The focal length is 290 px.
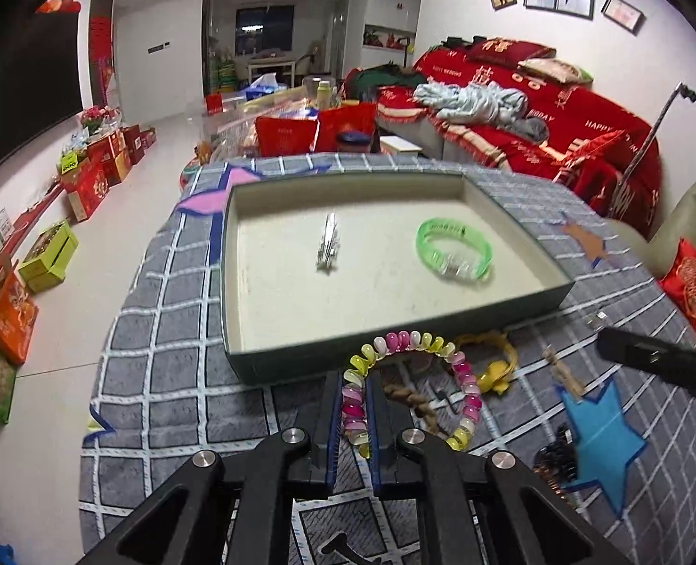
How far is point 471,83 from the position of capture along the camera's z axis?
147.4cm

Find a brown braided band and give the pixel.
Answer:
(408, 396)

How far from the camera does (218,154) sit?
644 mm

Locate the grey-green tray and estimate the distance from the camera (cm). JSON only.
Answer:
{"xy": [304, 355], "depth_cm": 15.5}

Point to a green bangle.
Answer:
(453, 253)

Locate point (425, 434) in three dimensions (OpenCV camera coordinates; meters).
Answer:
(0.023, 0.045, 0.076)

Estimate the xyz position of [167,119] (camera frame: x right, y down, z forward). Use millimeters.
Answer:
(-2752, -2558, 3314)

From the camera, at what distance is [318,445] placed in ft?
0.245

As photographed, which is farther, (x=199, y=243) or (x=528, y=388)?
(x=199, y=243)

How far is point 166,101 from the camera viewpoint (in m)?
3.122

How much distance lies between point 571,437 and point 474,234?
0.694 ft

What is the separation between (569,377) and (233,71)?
20.071ft

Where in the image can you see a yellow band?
(492, 371)

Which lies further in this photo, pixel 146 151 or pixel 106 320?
pixel 146 151

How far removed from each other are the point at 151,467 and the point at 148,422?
0.030 meters

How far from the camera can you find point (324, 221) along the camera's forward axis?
292mm

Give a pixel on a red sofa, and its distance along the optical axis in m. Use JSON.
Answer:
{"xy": [563, 123], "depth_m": 1.165}

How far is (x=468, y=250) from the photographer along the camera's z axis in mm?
274

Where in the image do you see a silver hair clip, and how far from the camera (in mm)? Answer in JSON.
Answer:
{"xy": [327, 243], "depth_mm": 257}

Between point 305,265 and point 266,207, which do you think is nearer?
point 305,265

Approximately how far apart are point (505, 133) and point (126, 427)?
1.701 metres

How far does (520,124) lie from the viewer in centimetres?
128.3

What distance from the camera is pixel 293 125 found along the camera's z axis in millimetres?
646
